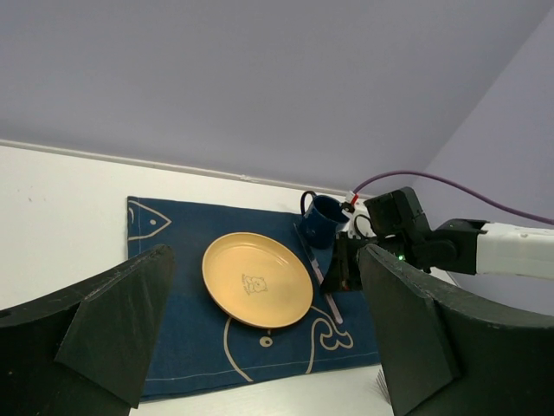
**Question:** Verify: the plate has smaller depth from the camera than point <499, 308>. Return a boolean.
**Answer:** false

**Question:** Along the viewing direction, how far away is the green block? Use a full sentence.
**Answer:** This photo doesn't show any green block.

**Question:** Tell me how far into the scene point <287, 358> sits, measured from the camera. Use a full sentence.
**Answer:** Point <287, 358> sits 50.5 centimetres from the camera.

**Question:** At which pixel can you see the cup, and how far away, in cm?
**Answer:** <325, 221>, 69.0 centimetres

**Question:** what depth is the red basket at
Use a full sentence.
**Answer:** I don't see any red basket in this image.

